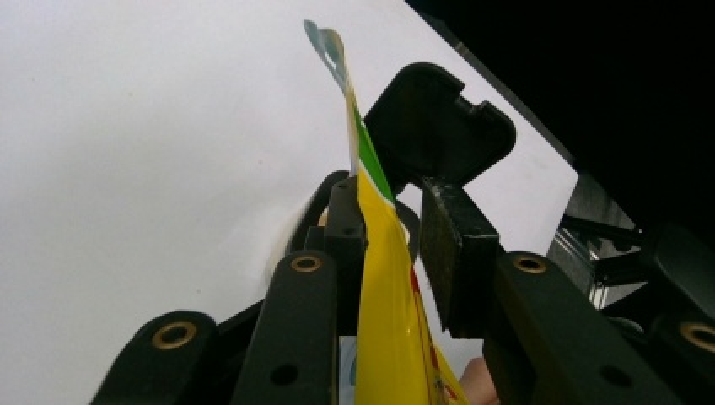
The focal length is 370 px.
Operator: Pixel <115, 299> and pixel <199, 125>: which one is nearer to the camera?
Robot: Pixel <115, 299>
Operator: So which is further, pixel <201, 41> or pixel <98, 314>?
Robot: Pixel <201, 41>
Operator: Could you tell me how far apart pixel <115, 299> and pixel <321, 100> really are? A rough figure will do.
Robot: 0.22m
Operator: What depth would a depth sensor at the camera report for pixel <86, 225>? A rough figure will do.
Robot: 0.23m
Operator: Tell me the distance between the camera and pixel <321, 100>. A rough figure will do.
Robot: 0.34m
